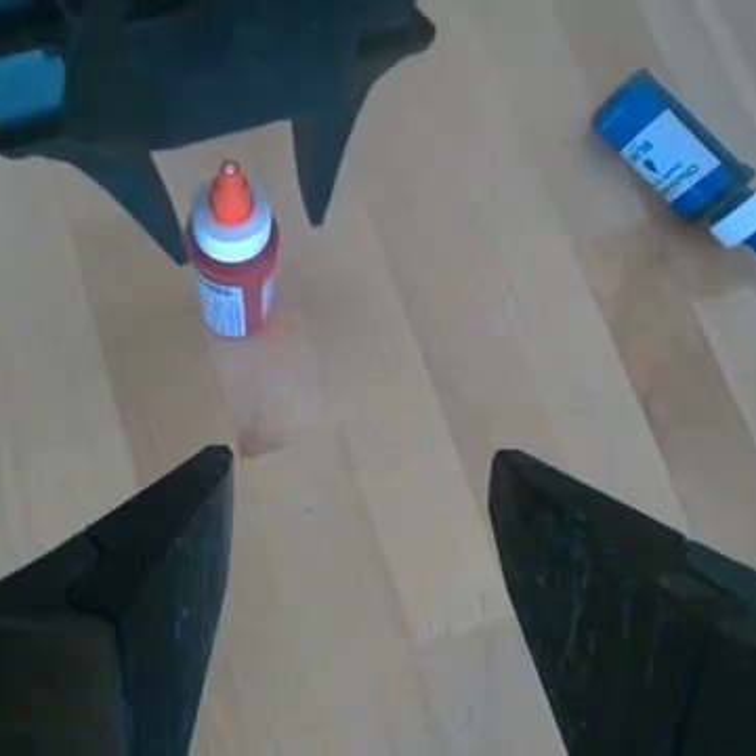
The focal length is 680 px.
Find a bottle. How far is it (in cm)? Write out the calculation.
Location: (234, 269)
Edges: (190, 250), (278, 250)
Apparent size = 278 - 190 = 88 px
Physical size ≈ 3.2 cm
Depth = focal length × physical size / apparent size = 680 × 3.2 / 88 = 24.7 cm
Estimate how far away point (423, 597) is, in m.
0.295
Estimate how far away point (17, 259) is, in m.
0.320
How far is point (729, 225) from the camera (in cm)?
32.3
